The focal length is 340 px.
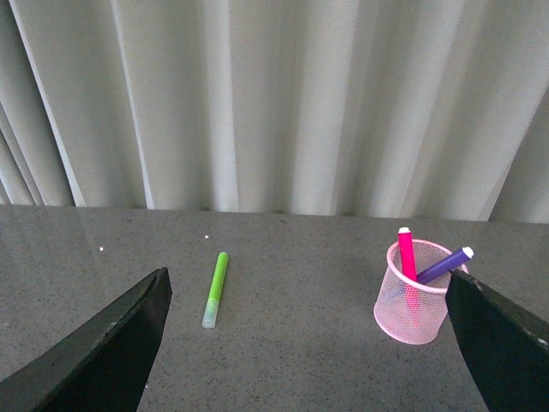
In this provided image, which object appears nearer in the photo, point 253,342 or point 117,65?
point 253,342

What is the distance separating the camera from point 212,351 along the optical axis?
0.395m

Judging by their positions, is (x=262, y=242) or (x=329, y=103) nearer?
(x=329, y=103)

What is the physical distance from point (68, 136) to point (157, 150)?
0.477 ft

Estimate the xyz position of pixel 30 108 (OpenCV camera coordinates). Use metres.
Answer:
(-0.399, -0.167, 0.554)

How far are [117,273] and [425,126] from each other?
531mm

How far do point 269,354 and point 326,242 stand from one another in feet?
0.808

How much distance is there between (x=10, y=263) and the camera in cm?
51.2

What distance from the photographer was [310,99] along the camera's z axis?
1.799ft

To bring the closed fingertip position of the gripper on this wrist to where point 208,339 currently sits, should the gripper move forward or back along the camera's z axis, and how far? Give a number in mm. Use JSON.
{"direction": "forward", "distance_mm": 307}

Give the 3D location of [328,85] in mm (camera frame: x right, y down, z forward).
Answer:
(83, -193, 526)

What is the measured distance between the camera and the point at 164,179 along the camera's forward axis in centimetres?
63.2

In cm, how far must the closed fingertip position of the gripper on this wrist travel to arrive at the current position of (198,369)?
32.6

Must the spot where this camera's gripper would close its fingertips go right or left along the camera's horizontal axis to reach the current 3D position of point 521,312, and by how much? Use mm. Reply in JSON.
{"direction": "right", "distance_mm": 49}

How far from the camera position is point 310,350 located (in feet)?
1.317

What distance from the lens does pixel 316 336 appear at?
0.419m

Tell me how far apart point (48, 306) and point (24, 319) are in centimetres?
2.8

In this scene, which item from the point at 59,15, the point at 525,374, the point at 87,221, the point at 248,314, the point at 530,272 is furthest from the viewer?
the point at 87,221

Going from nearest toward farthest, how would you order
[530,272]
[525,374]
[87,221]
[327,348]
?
[525,374]
[327,348]
[530,272]
[87,221]

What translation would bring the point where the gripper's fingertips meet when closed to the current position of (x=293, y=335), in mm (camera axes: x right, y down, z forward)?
(15, 131, 318)

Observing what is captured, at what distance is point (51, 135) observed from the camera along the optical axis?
1.939 ft

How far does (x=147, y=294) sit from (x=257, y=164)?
1.761 feet

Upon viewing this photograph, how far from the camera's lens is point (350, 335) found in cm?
42.3

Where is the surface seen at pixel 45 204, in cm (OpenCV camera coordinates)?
(-44.3, -1.2, 65.8)

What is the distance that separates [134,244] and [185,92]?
26.5 cm

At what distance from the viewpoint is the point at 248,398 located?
0.349 metres
